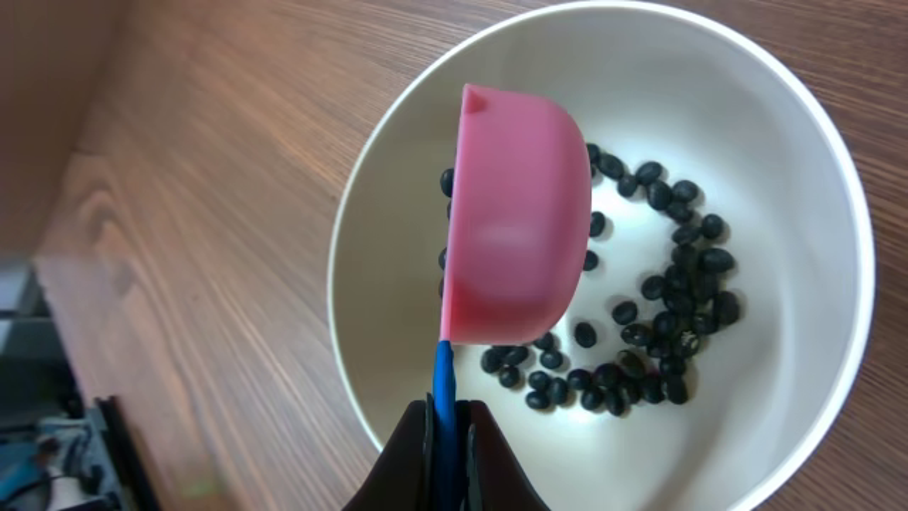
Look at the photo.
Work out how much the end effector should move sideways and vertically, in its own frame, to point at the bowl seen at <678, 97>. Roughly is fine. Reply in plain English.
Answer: It's 0.08 m right and 0.06 m up in the gripper's frame.
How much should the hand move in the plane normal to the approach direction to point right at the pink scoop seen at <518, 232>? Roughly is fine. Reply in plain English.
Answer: Shift 0.01 m right and 0.04 m up.
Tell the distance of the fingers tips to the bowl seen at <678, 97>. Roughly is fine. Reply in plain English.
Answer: Estimated at 0.13 m.
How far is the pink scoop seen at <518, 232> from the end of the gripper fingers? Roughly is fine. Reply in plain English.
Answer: About 0.04 m straight-line.
